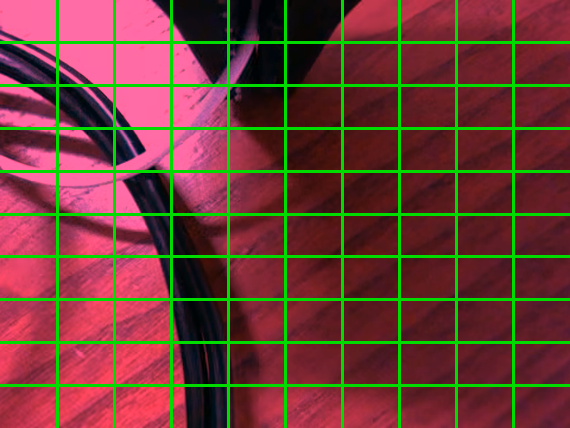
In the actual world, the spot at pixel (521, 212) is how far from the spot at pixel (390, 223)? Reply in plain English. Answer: Just about 3.0 cm.
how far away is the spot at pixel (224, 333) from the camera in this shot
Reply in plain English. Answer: Looks like 8.5 cm.
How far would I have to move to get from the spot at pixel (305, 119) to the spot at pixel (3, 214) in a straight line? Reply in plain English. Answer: They're about 7.9 cm apart.
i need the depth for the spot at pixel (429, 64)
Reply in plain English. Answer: Somewhere near 10.0 cm.
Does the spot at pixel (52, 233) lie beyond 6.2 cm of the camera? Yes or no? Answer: Yes.
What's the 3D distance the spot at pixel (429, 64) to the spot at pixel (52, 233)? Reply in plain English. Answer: Somewhere around 10.2 cm.
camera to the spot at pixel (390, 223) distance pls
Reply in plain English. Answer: It's roughly 9.1 cm from the lens.
